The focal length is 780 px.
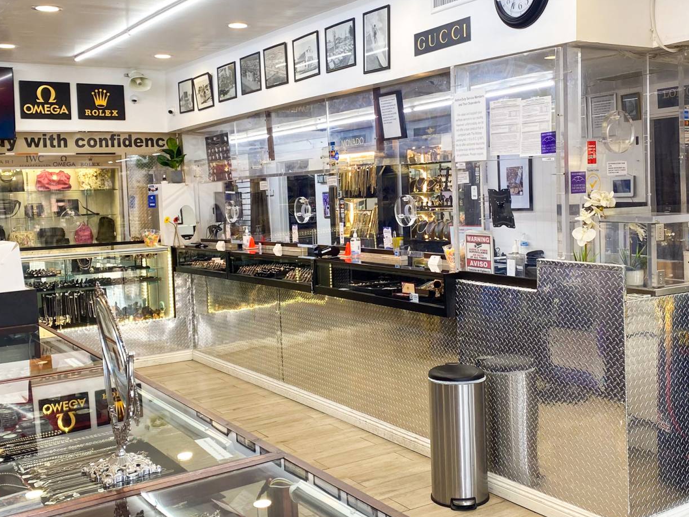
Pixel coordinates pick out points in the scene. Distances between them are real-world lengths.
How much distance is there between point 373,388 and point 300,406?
99cm

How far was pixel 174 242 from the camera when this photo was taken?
8.32 m

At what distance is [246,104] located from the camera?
290 inches

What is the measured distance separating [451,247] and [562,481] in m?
1.66

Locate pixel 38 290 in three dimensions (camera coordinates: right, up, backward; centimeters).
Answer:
(-289, -29, -755)

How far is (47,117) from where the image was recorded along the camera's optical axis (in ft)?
27.0

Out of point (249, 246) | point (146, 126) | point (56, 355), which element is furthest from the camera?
point (146, 126)

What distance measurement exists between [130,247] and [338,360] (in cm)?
312

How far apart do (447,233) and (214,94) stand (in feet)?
12.1

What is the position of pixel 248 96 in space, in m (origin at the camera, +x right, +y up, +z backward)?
(-0.90, 1.52, -7.32)

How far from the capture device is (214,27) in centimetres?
650

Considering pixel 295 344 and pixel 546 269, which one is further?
pixel 295 344

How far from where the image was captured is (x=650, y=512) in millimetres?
3770

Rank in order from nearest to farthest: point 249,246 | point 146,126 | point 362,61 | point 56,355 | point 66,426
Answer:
1. point 66,426
2. point 56,355
3. point 362,61
4. point 249,246
5. point 146,126

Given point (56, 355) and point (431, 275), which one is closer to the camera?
point (56, 355)

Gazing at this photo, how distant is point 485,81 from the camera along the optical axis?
462 centimetres

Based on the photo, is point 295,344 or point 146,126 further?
point 146,126

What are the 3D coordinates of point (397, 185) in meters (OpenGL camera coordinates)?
(0.39, 0.53, -5.66)

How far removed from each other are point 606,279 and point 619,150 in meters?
1.09

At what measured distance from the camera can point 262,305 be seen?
7108 millimetres

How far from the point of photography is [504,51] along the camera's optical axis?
14.4 feet

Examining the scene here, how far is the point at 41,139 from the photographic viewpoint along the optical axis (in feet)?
27.5

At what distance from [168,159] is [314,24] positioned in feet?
9.98
